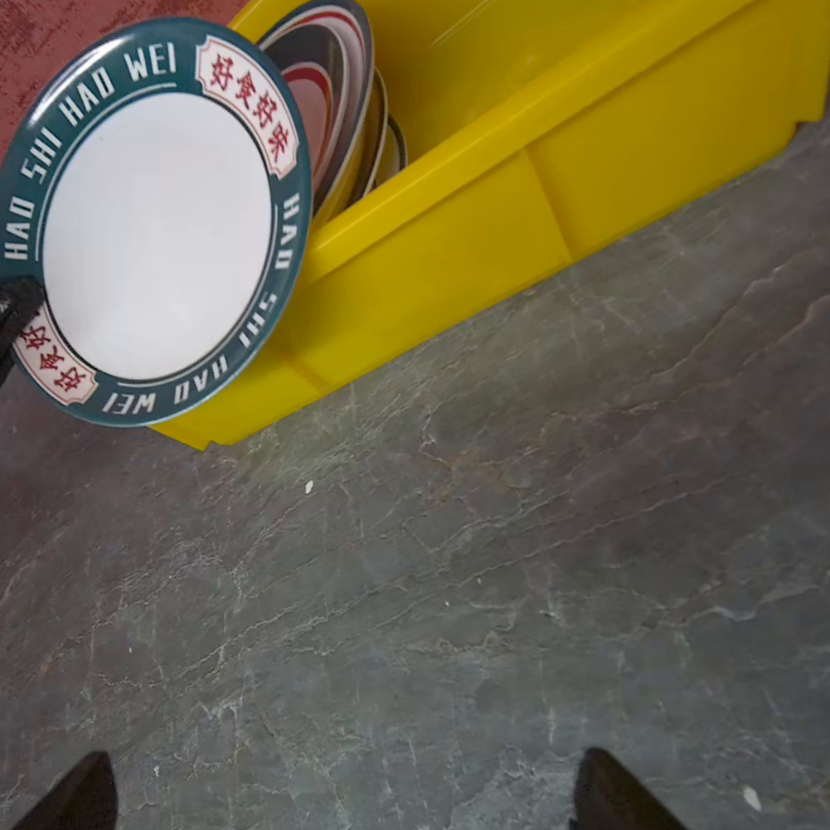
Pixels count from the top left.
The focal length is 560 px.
Which gripper-frame move puts the fingers right at the yellow plastic bin at 627,158? right by 112mm, up by 93mm and forward by 185mm
Which way is the slab at 308,487 from the gripper, left or right? left
how far do the fingers have to go forward to get to the slab at 308,487 228mm
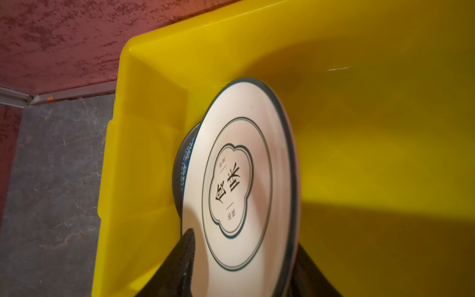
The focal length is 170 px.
Which way is the dark grey-green plate at 179,164 from the gripper, left or right? left
how far do the fingers have to go forward to get to the dark grey-green plate at 179,164 116mm
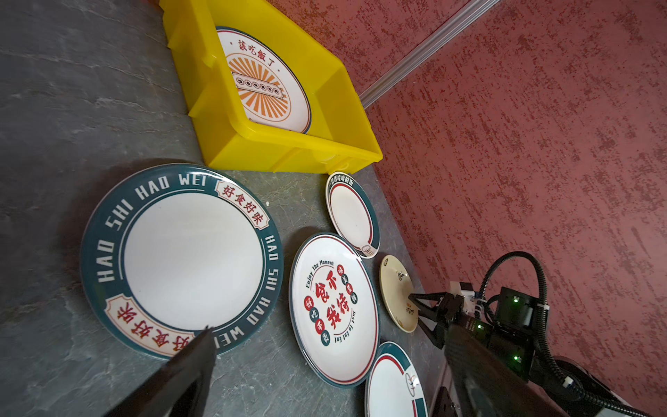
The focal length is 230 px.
Which way is the yellow plastic bin at 275,152 from the gripper, left or right? left
how far do the fingers have to go forward to get to the yellow plastic bin at 275,152 244mm
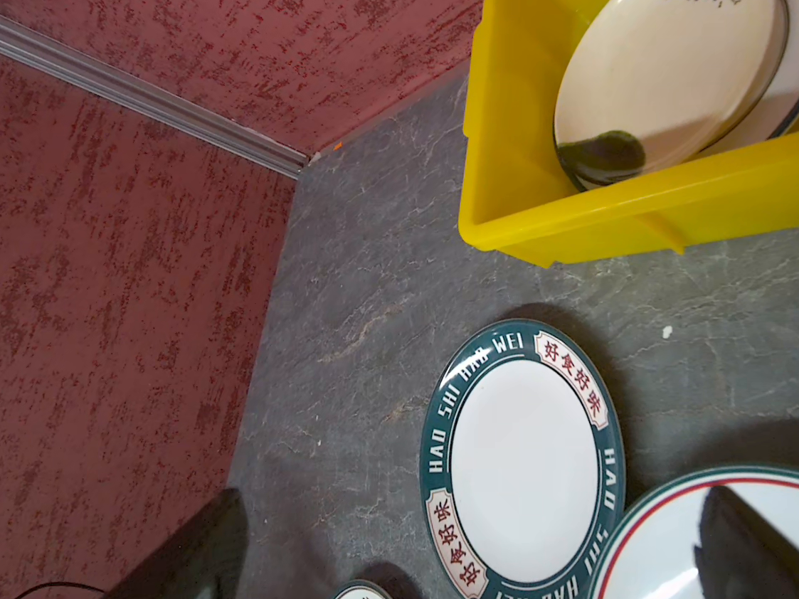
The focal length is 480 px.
Which way is the cream plate at 670,46 from the gripper, left or right? right
how far do the fingers have to go forward to get to the cream plate at 670,46 278mm
